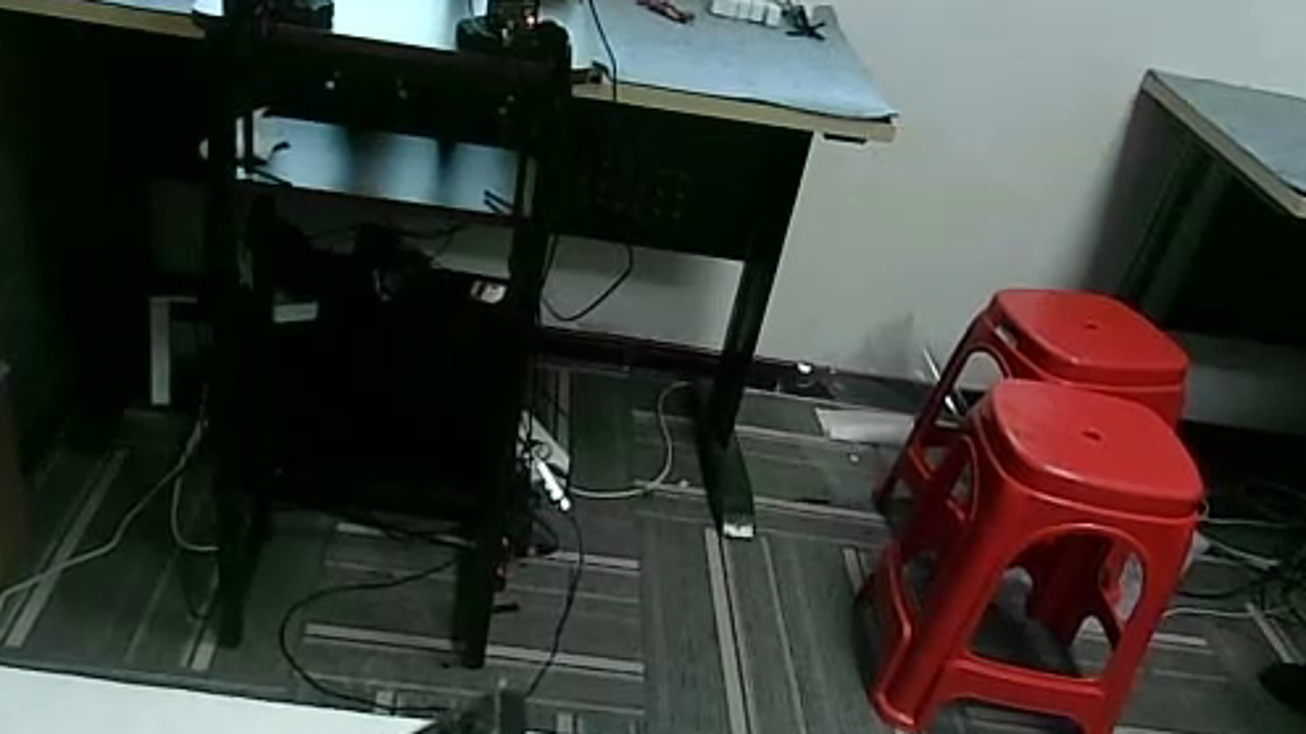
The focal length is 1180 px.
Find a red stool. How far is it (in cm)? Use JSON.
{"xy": [1059, 477], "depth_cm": 152.9}
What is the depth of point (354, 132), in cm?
145.3
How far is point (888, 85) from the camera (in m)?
2.084
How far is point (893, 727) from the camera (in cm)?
171.5
